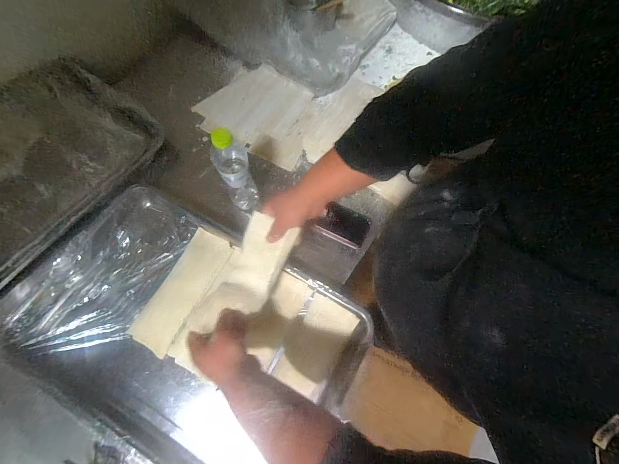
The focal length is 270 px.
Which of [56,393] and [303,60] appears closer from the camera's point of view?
[56,393]

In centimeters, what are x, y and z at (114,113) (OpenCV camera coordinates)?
(-45.2, -27.5, 63.4)

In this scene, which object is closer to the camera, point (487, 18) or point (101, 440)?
point (101, 440)

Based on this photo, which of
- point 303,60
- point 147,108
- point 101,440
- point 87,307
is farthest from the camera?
point 303,60

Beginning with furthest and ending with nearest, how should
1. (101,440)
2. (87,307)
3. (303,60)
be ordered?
(303,60) > (87,307) > (101,440)

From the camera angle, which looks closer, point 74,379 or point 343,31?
point 74,379

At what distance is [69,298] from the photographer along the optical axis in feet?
1.74

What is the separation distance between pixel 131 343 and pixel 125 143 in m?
0.45

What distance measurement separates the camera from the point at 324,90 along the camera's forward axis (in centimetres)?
73.5

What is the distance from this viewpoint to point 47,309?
0.52 meters

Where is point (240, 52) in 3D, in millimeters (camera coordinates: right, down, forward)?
(-190, -495, 758)

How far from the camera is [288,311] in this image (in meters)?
0.55

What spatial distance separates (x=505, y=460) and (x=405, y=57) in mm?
912

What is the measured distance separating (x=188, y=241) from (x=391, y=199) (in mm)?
473

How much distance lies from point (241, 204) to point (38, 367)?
0.48 metres

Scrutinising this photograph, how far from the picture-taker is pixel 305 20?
2.654ft

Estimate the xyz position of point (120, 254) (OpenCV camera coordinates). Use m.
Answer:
(-0.373, 0.045, 0.540)

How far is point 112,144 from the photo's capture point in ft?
2.11

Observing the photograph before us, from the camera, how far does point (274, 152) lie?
0.69 meters

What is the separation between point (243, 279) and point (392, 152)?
12.91 inches

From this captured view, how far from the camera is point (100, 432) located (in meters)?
0.47

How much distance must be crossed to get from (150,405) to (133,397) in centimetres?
3.4

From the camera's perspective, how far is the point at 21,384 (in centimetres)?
49.0
